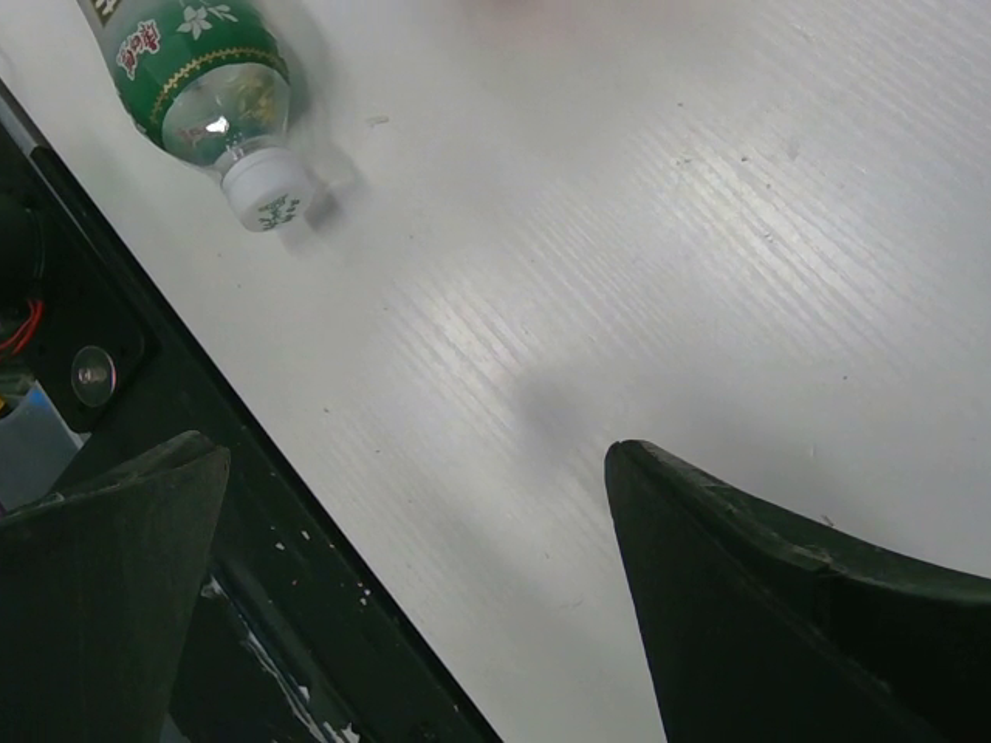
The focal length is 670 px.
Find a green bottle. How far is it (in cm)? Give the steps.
Position in the image: (198, 68)
Opposite edges: (141, 129), (286, 66)
Apparent size = sqrt((286 - 141)^2 + (129 - 66)^2) = 158 px
Actual size ≈ 5.9 cm
Depth = focal length * actual size / apparent size = 670 * 5.9 / 158 = 25.0 cm
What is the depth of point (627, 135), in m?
0.23
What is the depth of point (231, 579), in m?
0.30
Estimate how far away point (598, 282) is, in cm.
23.6
